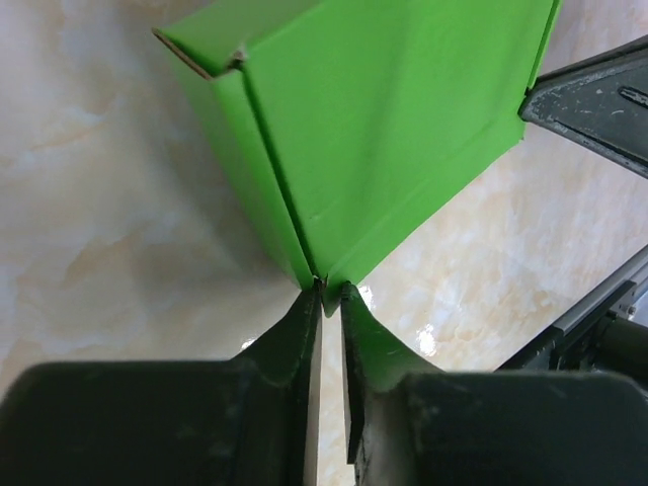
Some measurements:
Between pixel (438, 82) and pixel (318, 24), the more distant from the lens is pixel (438, 82).
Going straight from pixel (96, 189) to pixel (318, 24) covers 71 mm.
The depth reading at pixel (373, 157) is 114 mm.
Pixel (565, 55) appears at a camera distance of 234 mm.
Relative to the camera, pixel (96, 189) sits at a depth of 104 mm.
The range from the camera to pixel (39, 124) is 93 mm.
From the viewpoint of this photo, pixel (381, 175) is 121 mm away.
